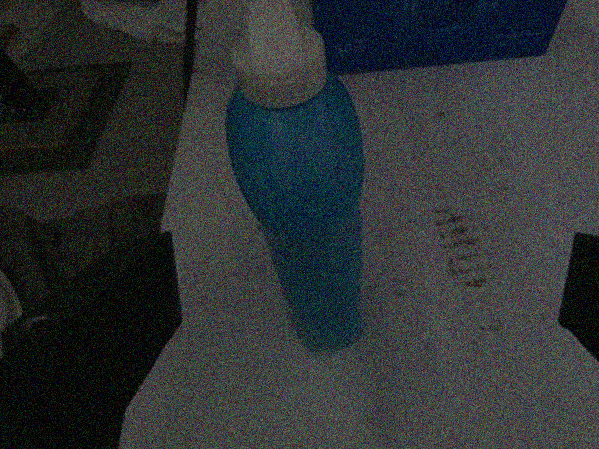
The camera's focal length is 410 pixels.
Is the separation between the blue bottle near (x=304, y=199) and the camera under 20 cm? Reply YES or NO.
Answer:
YES
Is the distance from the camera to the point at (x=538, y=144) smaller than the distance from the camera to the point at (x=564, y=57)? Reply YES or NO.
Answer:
YES
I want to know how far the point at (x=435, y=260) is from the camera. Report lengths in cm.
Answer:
29.2 cm
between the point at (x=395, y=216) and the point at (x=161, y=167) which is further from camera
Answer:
the point at (x=161, y=167)
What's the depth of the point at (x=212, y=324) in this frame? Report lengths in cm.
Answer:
28.9 cm
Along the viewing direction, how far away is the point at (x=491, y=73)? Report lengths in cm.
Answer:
40.6 cm
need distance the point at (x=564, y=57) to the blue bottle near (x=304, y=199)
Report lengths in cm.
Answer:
42.0 cm
